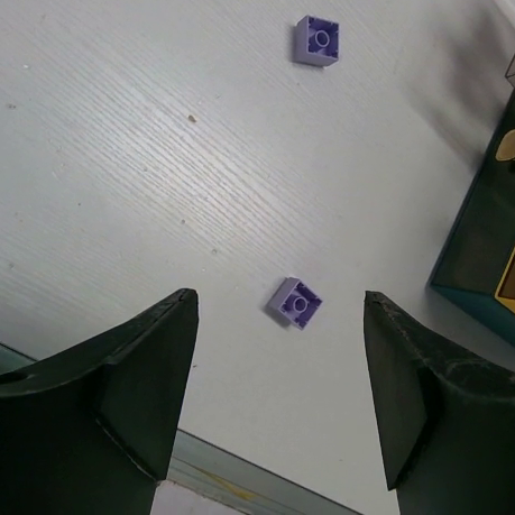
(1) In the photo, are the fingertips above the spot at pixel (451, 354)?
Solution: Yes
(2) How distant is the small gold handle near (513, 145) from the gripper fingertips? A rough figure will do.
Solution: About 16 inches
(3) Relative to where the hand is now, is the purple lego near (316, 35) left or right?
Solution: Right
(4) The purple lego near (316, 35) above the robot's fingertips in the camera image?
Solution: Yes
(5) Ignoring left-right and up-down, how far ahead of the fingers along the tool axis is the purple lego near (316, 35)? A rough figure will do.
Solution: About 12 inches
